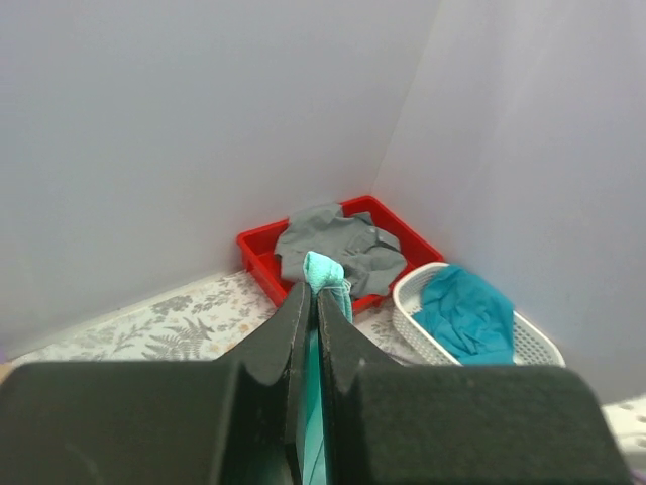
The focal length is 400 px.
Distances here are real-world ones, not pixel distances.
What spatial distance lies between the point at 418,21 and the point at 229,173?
0.50m

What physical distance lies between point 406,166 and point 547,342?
1.694ft

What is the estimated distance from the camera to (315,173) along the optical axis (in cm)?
93.5

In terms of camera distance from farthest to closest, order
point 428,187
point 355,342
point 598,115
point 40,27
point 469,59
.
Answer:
point 428,187 → point 469,59 → point 598,115 → point 40,27 → point 355,342

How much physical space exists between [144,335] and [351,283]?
1.422 ft

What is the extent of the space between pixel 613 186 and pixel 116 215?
86.1 cm

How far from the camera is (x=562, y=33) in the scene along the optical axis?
674mm

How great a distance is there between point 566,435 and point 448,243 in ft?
3.29

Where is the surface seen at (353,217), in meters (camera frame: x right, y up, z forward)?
(0.102, 0.075, 1.047)

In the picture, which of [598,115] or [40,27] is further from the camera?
[598,115]

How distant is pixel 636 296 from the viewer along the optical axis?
703 millimetres

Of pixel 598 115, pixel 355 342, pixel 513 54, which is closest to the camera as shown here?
pixel 355 342

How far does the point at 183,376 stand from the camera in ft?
0.10

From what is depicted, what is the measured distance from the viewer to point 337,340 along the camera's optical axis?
0.09 m

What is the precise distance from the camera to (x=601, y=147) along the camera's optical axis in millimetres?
679

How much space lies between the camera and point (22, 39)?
0.46 meters

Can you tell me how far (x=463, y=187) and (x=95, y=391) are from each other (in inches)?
37.60

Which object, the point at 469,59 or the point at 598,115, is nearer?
the point at 598,115

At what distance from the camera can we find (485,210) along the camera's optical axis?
2.891ft

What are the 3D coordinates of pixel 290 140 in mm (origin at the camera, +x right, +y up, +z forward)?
(-52, 218, 821)

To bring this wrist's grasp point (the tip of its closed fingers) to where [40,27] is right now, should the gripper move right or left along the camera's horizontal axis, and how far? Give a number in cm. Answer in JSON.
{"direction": "left", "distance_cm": 32.0}

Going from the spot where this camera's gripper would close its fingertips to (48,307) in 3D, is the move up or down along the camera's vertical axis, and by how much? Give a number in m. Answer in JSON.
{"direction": "down", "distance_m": 0.091}

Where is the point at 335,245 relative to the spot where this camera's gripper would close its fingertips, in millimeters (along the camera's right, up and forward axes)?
(52, 21, 839)

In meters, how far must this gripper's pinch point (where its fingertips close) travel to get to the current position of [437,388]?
0.12

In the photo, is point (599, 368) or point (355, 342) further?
point (599, 368)

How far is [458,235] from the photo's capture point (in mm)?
951

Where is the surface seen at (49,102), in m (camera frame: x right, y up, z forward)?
(-0.346, 0.187, 0.510)
